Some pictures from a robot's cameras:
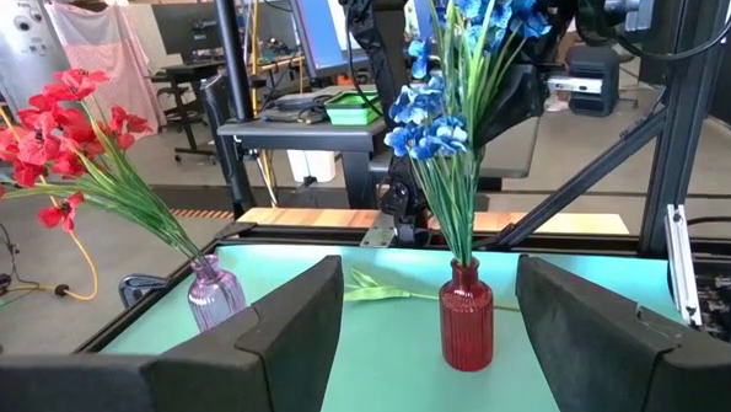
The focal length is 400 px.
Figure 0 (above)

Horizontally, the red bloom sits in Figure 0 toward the left.
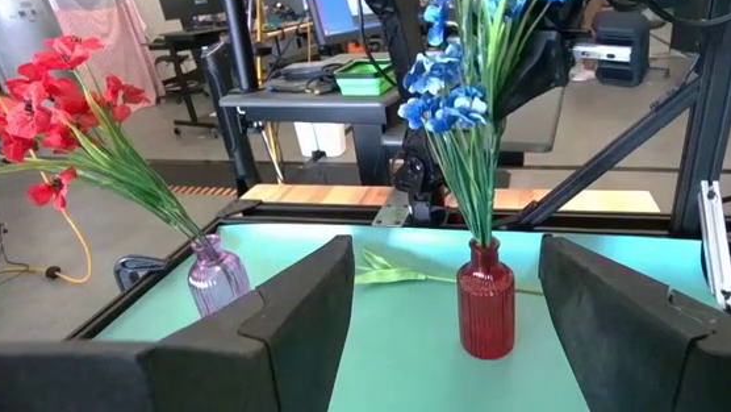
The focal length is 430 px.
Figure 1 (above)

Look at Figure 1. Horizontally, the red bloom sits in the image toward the left.
